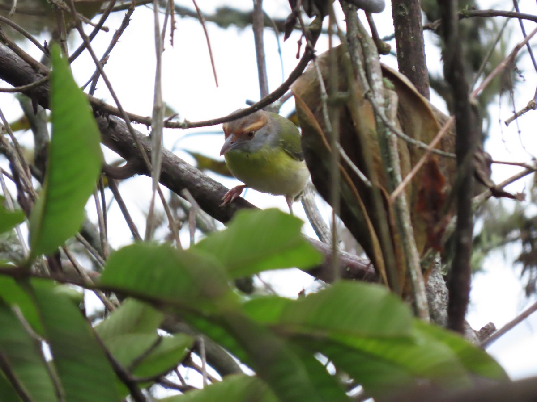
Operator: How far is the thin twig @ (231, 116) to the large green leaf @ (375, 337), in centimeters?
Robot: 19.9 centimeters
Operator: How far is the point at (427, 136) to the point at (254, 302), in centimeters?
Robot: 16.1 centimeters
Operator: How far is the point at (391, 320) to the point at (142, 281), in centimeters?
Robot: 12.0 centimeters
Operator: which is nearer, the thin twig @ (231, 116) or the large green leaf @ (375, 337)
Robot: The large green leaf
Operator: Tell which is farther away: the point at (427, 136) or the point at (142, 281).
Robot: The point at (427, 136)
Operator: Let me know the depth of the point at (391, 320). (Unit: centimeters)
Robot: 43.5 centimeters
